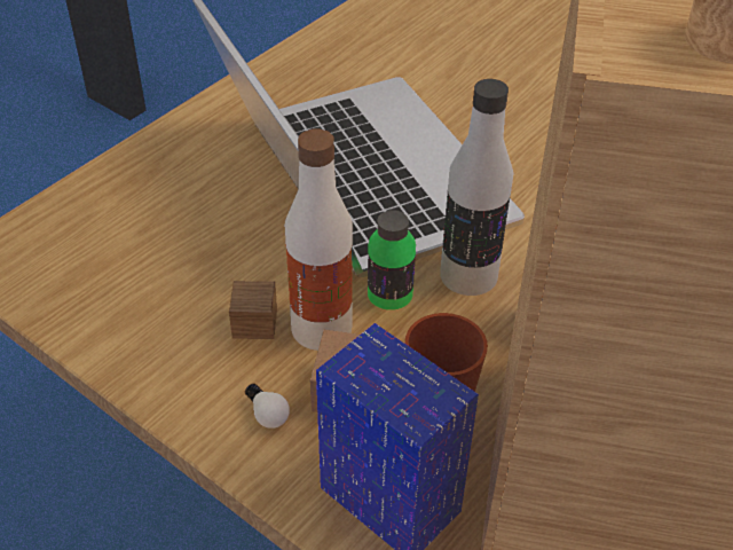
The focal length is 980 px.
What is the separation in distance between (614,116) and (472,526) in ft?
1.521

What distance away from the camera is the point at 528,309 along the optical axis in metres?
0.552

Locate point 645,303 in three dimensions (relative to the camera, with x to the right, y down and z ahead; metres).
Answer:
(0.148, 0.015, 0.527)

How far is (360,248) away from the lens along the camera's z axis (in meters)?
1.034

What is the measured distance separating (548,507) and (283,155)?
0.520 metres

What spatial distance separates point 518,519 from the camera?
695mm

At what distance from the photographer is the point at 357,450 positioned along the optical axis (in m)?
0.751

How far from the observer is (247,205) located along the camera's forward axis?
110.0 centimetres

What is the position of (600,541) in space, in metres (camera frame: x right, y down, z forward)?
(0.164, 0.187, 0.694)

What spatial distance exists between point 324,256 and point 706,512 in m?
0.377

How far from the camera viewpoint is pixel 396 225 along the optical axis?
93.1 centimetres

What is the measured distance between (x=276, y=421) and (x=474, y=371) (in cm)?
18.8

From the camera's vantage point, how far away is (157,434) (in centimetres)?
87.8

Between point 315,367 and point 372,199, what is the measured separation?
275mm

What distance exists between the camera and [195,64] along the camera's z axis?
241.1 centimetres

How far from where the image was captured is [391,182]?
111.2cm

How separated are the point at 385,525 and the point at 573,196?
1.295 feet

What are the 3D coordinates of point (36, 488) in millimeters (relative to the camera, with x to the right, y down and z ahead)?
(-526, 340, 1552)
